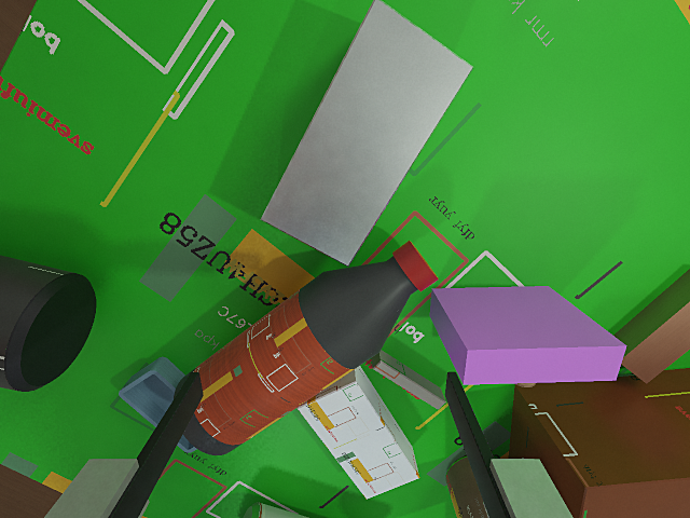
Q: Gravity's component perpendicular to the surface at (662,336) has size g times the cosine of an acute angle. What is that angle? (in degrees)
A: 0°
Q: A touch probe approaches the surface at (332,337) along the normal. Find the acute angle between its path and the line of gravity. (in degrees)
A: 14°
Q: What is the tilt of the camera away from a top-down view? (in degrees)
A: 21°
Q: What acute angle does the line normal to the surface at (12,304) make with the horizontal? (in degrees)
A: 37°
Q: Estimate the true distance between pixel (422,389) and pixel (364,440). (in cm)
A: 6 cm
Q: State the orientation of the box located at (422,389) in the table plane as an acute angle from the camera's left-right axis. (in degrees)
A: 37°
